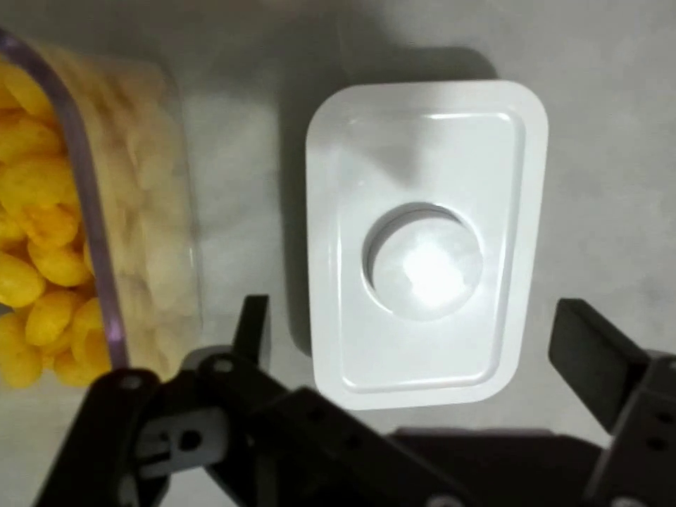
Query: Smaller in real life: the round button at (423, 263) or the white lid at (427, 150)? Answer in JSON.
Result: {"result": "round button"}
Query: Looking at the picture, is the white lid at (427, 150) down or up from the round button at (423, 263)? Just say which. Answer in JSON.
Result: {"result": "up"}
